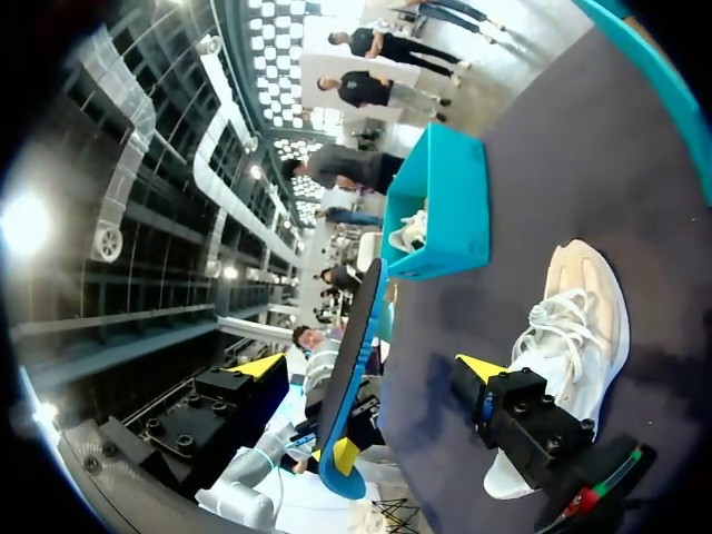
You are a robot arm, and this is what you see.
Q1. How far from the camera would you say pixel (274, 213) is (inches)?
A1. 280.1 inches from the camera.

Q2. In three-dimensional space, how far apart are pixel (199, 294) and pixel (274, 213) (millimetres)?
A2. Around 3578 millimetres.

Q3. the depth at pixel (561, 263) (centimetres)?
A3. I'd say 18.5 centimetres.

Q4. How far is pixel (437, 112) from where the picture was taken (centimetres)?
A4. 251.8 centimetres from the camera.

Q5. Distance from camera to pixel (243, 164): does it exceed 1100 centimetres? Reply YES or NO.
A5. NO

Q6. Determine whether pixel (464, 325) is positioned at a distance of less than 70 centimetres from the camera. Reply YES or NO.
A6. YES

